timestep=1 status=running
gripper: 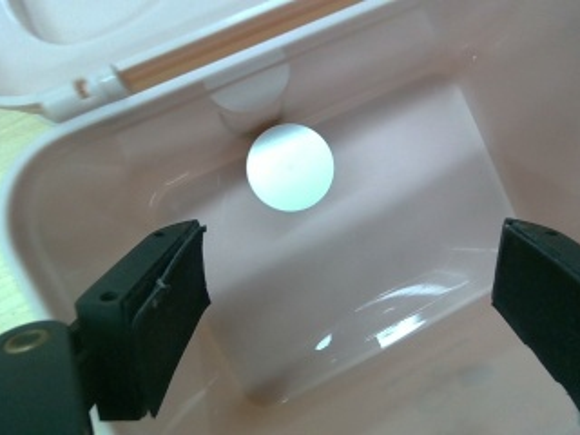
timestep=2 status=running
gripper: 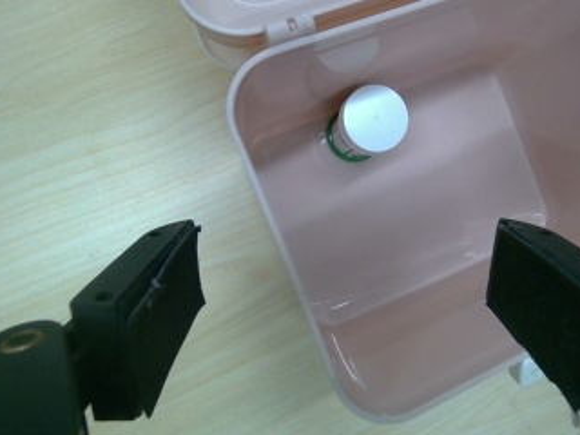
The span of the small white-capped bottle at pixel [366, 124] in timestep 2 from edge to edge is 3.8 cm.
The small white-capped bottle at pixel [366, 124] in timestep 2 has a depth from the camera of 23.0 cm.
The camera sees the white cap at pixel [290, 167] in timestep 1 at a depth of 17.8 cm.
